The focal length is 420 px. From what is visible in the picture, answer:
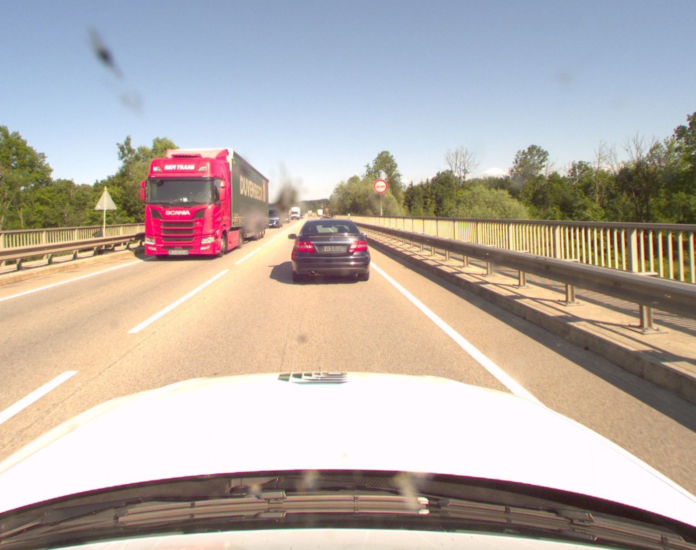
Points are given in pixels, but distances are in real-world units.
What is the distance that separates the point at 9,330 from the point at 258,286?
14.2 feet

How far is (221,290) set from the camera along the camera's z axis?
27.5ft

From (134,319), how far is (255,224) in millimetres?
16923

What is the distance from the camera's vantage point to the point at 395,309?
6.83m

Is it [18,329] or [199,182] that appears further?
[199,182]

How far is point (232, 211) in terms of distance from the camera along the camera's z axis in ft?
54.2

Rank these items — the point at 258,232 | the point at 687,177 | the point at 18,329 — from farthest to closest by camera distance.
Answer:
the point at 687,177 → the point at 258,232 → the point at 18,329

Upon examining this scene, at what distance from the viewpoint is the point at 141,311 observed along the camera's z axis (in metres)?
6.58

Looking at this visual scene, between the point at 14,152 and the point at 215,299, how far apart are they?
7579 cm

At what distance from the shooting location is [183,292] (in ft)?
26.8

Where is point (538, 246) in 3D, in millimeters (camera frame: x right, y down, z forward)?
(3852, -617, 9152)

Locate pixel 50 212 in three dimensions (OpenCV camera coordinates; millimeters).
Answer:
(-47482, -9633, 62781)

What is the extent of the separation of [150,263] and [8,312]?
6672 mm

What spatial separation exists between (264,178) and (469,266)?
1973 cm

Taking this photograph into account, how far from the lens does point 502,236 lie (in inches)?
424

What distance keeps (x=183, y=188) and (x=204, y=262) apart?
3963 mm

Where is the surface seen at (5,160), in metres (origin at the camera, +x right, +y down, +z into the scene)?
(-52.87, -17.12, 58.88)

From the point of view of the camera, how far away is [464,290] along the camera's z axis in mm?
8343

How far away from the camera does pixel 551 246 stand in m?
8.69

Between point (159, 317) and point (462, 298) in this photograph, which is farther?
point (462, 298)

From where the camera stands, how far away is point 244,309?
692cm

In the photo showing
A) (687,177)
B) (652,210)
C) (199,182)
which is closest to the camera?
(199,182)
